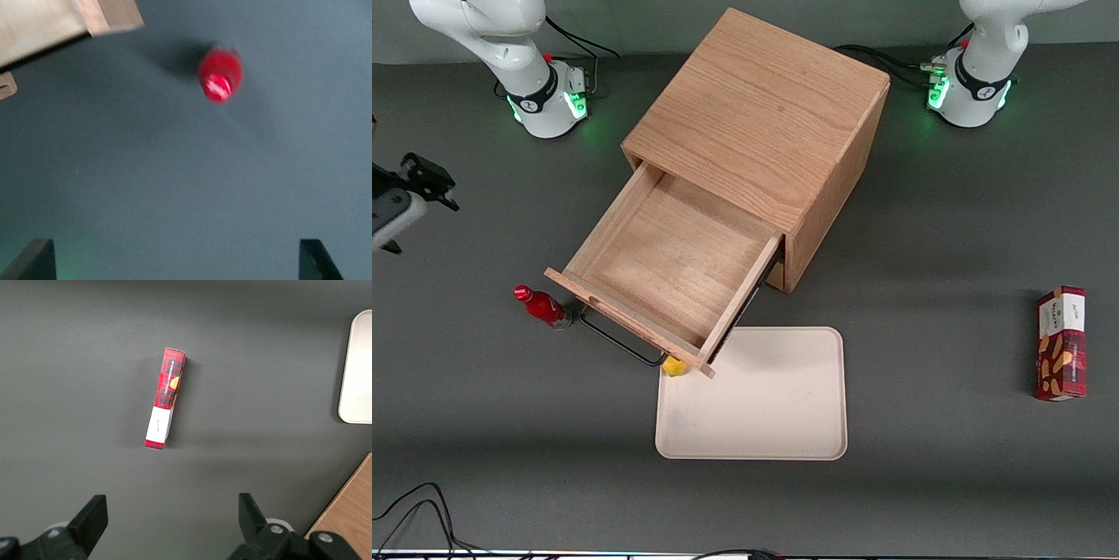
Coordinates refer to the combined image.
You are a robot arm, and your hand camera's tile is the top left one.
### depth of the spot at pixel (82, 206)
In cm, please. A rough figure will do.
69 cm

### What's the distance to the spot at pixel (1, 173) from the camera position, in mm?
689 mm

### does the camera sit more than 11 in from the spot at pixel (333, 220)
Yes

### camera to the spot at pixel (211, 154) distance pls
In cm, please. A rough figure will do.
64 cm

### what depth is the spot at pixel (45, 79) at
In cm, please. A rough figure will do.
63 cm

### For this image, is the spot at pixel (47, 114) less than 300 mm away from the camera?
No

